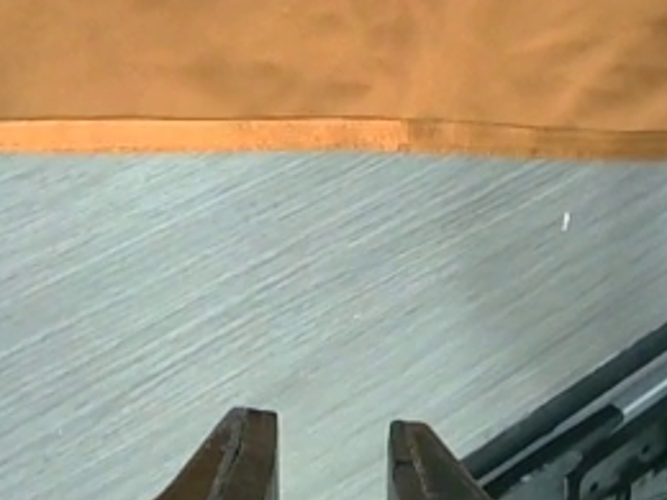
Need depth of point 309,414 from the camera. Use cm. 38.6 cm.
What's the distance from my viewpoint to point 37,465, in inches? 12.7 in.
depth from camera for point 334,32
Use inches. 12.8 in.
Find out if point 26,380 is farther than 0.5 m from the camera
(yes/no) No.
